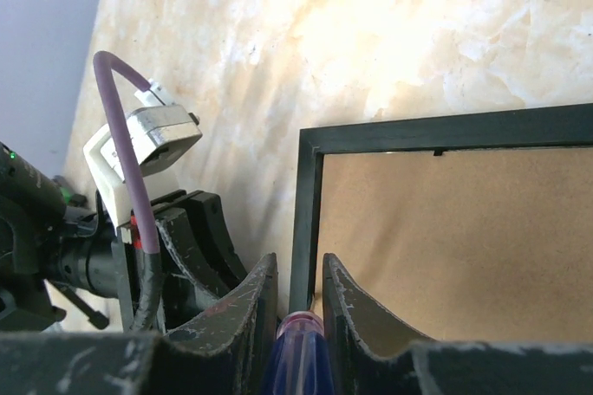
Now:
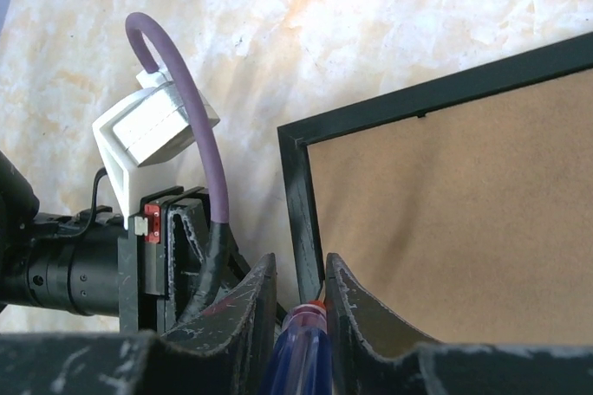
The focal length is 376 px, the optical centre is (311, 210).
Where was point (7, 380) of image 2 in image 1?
on the gripper
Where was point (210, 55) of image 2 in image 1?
[229, 63]
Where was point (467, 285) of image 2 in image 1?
[423, 318]
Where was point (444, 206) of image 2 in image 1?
[410, 235]
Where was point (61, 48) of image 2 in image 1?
[128, 51]
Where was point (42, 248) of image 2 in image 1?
[69, 243]
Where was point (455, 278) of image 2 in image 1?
[413, 309]
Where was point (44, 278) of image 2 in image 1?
[72, 267]
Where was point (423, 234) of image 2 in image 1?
[388, 260]
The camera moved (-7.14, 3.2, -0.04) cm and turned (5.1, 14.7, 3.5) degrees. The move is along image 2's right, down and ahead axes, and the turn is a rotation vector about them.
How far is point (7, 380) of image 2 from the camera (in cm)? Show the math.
Same point in image 1: it moves with the camera, so can't triangulate
Estimated depth: about 3.1 cm
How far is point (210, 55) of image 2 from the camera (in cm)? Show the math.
Same point in image 1: (229, 63)
Lens distortion: small
With the camera's turn undone = (229, 63) rotated by (-5.1, -14.7, -3.5) degrees = (115, 97)
Disparity in x = 115 - 210 = -95 px
Pixels from centre = 115 - 311 = -196 px
Depth = (focal length * move right - pixels from centre * move ahead) / disparity = (376 * (-7.14) - (-196) * (-0.04)) / (-95) = (-2684.64 - 7.84) / (-95) = -2692.48 / (-95) = 28.3 cm
